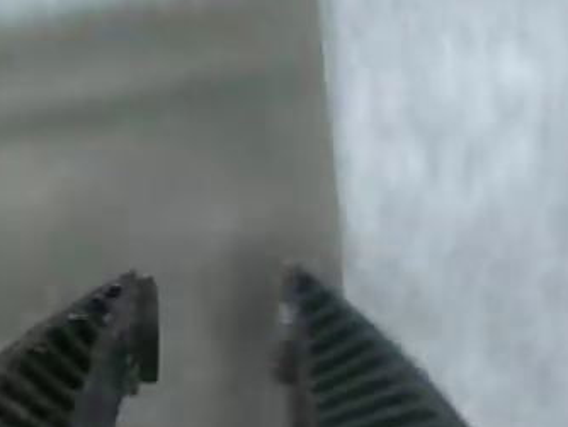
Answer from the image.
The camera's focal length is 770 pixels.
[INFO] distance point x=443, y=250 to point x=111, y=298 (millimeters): 76
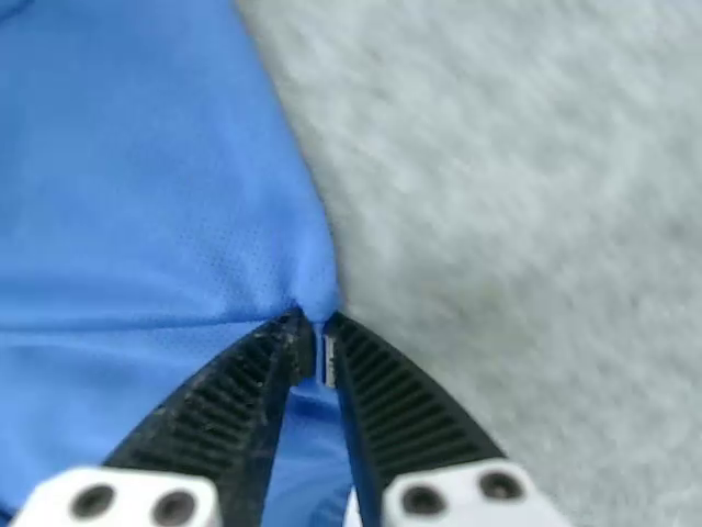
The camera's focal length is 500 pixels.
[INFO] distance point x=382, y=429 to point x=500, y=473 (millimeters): 22
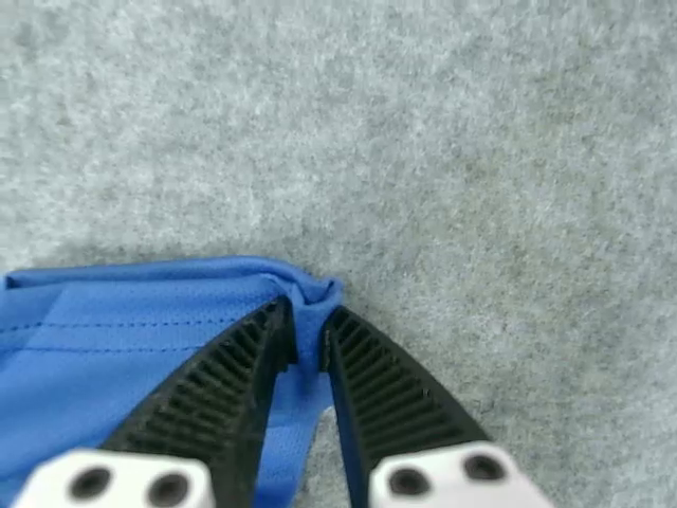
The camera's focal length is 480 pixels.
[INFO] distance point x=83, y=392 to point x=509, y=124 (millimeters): 135
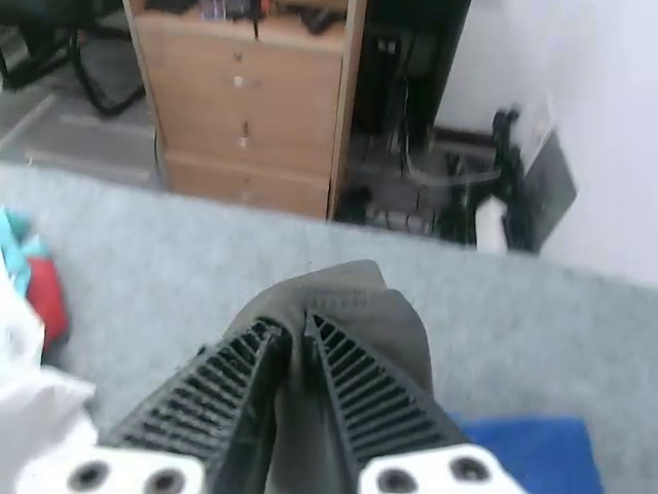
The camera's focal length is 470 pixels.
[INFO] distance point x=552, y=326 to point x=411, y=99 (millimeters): 1355
